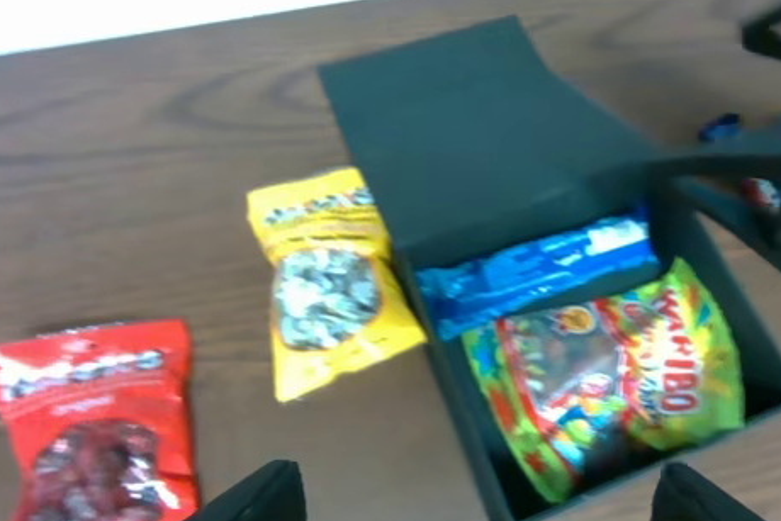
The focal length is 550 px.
The approach-axis offset between the TCP and the box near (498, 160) is 13.2 inches.
With respect to the gripper tips, the lateral displacement of the box is 0.7 inches right.
The distance between the camera and the yellow packet near (343, 323) comes out to 14.9 inches.
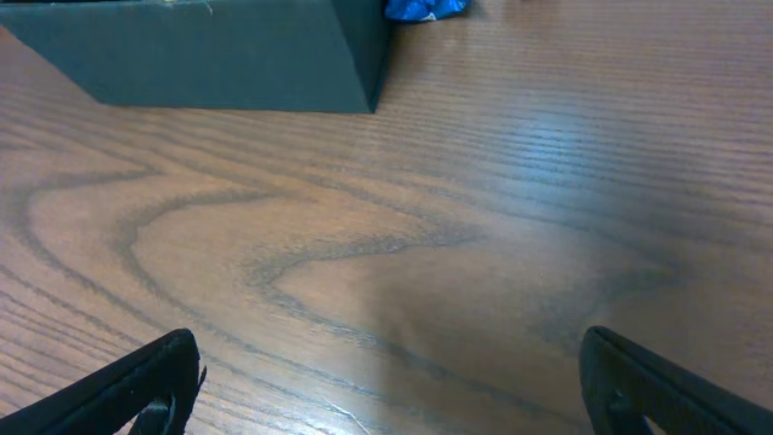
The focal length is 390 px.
The approach-axis offset between the TCP and the box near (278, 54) is 5.4 inches.
With respect to the gripper tips, the lateral displacement of the box is 2.1 inches left.
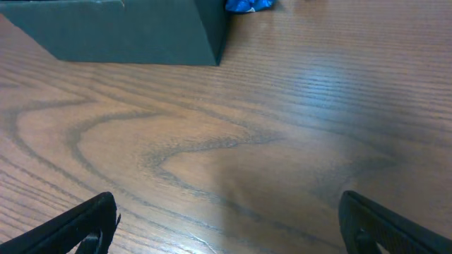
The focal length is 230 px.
The approach-axis offset between the TCP and the box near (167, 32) is 5.4 inches.
With respect to the gripper tips, the lateral displacement of the box is 1.9 inches left.
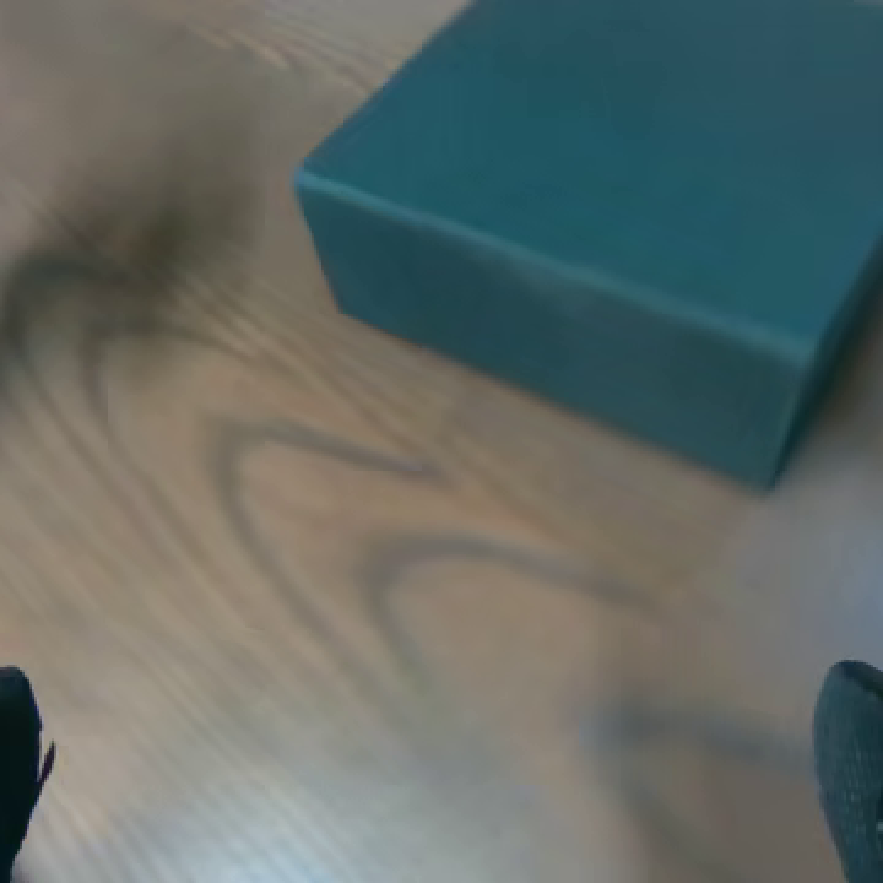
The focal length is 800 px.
The approach-axis offset between the TCP and the box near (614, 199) is 8.0 inches.
With respect to the gripper tips, the lateral displacement of the box is 2.6 inches right.
